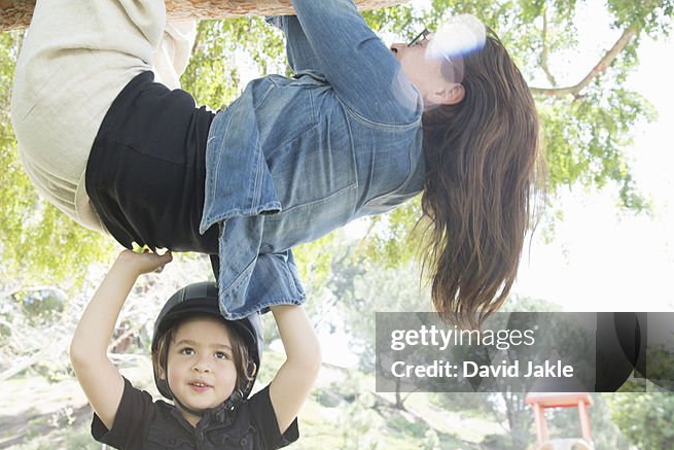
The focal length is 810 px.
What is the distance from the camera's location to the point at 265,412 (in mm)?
1478

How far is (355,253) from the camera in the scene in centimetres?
580

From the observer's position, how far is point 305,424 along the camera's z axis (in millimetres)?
10562

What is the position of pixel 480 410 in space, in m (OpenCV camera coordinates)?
(1.84, 2.40, 10.69)

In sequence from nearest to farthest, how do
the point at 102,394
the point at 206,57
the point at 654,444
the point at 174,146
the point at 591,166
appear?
1. the point at 174,146
2. the point at 102,394
3. the point at 206,57
4. the point at 591,166
5. the point at 654,444

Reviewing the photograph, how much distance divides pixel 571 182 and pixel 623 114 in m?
0.62

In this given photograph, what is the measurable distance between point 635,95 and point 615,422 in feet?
18.8

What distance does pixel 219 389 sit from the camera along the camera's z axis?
1470 millimetres

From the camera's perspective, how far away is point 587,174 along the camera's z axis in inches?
199

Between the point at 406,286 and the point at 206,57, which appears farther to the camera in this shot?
the point at 406,286

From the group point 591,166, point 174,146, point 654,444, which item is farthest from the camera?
point 654,444

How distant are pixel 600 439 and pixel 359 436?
2963 mm

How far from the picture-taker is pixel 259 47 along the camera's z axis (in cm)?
403

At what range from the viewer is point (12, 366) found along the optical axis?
7.93 meters

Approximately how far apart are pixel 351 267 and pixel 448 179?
8987mm

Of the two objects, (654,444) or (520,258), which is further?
(654,444)

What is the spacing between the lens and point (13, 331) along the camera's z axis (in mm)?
8116

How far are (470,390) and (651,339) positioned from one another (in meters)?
2.84

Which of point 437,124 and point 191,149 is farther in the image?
point 437,124

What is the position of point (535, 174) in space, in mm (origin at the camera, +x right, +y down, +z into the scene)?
(359, -91, 1513)

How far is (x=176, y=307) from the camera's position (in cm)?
150

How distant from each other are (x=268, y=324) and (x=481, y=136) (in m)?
8.18

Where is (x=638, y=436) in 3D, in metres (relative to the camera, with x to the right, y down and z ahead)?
(3.48, 2.45, 9.71)
